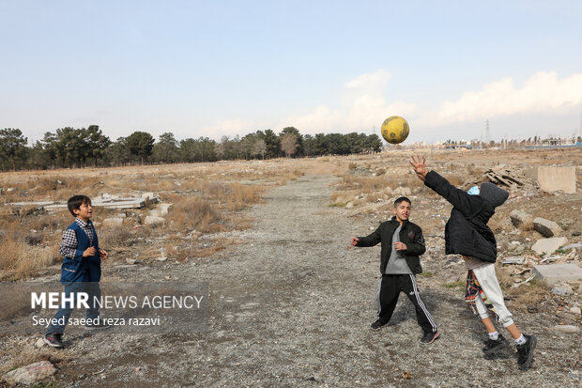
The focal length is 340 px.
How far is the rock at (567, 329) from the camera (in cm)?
407.4
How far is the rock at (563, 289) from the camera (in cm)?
503.1
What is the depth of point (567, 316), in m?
4.430
